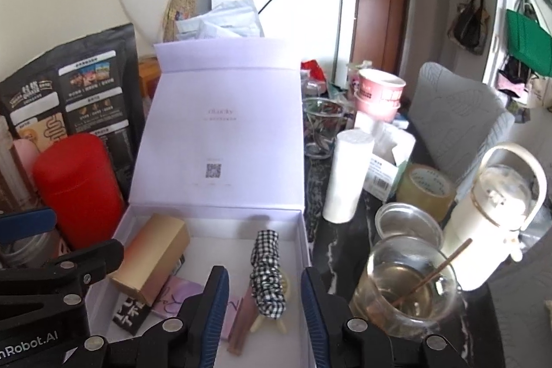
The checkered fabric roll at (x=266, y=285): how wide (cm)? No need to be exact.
3cm
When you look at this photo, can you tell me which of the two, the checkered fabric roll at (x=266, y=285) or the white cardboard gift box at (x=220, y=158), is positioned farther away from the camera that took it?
the white cardboard gift box
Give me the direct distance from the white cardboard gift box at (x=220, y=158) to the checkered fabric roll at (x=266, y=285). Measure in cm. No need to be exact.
17cm
